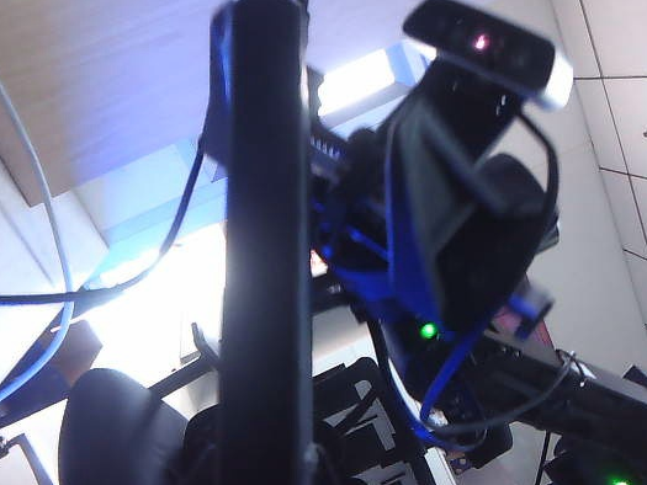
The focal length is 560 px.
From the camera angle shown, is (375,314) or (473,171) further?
(375,314)

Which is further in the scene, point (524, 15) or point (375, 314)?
point (524, 15)

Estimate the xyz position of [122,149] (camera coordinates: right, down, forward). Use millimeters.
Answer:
(-187, -87, 518)

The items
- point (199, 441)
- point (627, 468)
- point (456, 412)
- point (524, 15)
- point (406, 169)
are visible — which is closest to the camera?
point (406, 169)

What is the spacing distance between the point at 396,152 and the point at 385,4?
40.0 centimetres

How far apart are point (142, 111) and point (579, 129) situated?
3316mm

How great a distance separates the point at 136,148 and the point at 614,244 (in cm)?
362.2

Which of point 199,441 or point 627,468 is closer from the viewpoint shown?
point 627,468

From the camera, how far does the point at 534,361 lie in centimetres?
36.3

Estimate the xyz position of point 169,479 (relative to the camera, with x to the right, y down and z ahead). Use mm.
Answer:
(-285, 439, 1044)

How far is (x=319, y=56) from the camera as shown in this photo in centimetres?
51.5

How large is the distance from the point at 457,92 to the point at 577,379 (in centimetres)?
24.2

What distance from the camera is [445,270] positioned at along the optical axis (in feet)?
0.661

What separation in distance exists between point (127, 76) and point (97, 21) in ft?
0.166

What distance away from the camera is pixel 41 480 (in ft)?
3.755

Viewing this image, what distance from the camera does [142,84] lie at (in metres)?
0.503

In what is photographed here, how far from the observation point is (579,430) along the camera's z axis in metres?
0.406

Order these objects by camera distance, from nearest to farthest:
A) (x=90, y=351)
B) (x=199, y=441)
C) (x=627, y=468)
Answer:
(x=627, y=468), (x=199, y=441), (x=90, y=351)

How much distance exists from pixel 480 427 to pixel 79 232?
447 mm

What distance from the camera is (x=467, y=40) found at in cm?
23.8

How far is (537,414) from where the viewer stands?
1.269ft

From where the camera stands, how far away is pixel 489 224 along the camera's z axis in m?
0.205

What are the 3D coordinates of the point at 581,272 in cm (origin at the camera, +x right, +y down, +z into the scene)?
(161.6, 18.9, 355.0)
